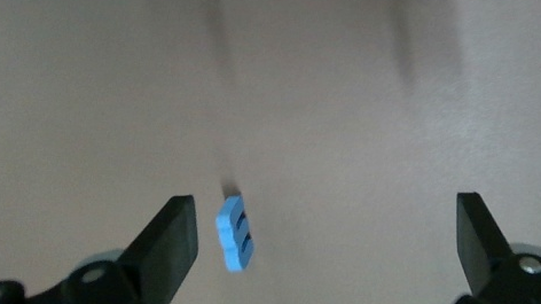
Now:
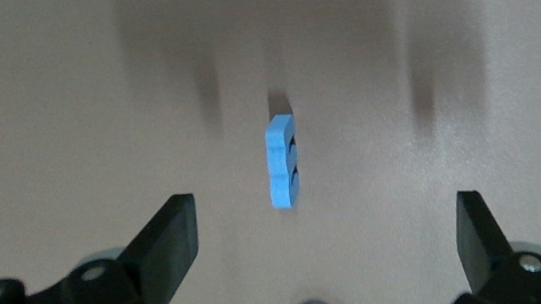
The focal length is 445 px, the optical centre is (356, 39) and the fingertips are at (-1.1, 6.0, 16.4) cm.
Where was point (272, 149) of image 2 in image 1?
[222, 230]
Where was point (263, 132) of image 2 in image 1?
[215, 215]
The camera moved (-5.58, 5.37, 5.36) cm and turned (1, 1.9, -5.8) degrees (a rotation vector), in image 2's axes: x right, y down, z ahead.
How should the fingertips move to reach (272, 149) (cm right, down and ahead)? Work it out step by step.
Same point in image 1: (222, 230)
Lens distortion: small
Corrected for the turn = (222, 230) rotated by (-1, -1.9, 5.8) degrees = (185, 226)
Shift in x = 185 − 272 = -87 px
Pixels from centre = 185 − 356 = -171 px
Depth = (focal length × move right − pixels from centre × move ahead) ÷ shift = (445 × (-5.58) − (-171) × 5.36) ÷ (-87) = (-2483.1 − (-916.56)) ÷ (-87) = -1566.54 ÷ (-87) = 18.0 cm
Right of the camera = (x − centre x) × depth ÷ focal length = (272 − 356) × 18.0 ÷ 445 = -3.4 cm
Down from the camera = (y − centre y) × depth ÷ focal length = (149 − 39) × 18.0 ÷ 445 = 4.4 cm
From the fingertips = (right, down, depth) − fingertips = (-3.4, 4.4, 18.0) − (-1.1, 6.0, 16.4) = (-2.3, -1.6, 1.6) cm
Between the fingers? no
